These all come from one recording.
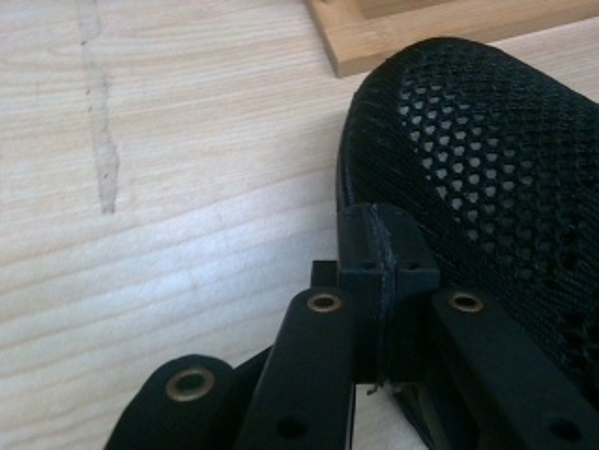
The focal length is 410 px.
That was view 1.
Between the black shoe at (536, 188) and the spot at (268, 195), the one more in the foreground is the black shoe at (536, 188).
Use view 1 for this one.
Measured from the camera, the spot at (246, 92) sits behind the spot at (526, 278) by 9cm.
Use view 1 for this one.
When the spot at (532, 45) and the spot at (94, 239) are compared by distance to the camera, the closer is the spot at (94, 239).
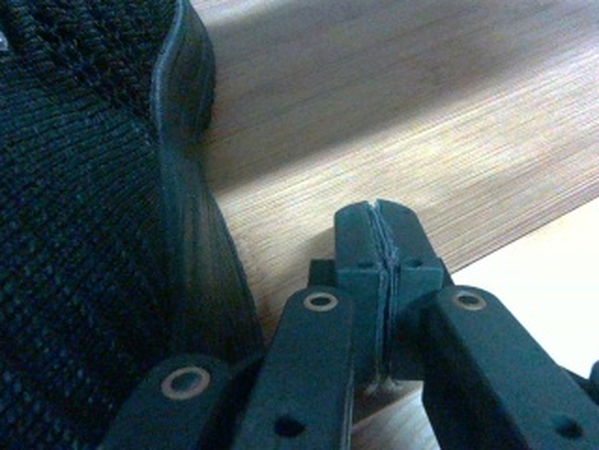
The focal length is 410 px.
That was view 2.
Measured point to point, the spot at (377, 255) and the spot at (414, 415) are 4cm apart.
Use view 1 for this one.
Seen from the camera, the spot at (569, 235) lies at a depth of 9cm.
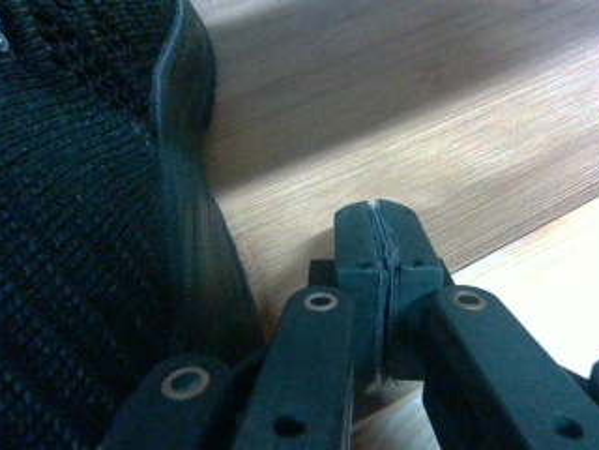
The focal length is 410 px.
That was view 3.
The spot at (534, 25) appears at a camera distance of 16cm.
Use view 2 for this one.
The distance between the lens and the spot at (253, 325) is 10cm.
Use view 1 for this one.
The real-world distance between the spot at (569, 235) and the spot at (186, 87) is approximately 16cm.
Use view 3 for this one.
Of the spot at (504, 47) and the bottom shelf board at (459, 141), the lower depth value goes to the bottom shelf board at (459, 141).
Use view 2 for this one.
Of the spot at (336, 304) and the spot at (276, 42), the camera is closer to the spot at (336, 304).
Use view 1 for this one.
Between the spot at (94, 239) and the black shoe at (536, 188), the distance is 15cm.
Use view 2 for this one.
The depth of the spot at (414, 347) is 8cm.
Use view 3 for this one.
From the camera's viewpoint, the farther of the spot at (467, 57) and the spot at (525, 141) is the spot at (467, 57).
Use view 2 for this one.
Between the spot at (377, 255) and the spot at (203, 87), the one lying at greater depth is the spot at (203, 87).
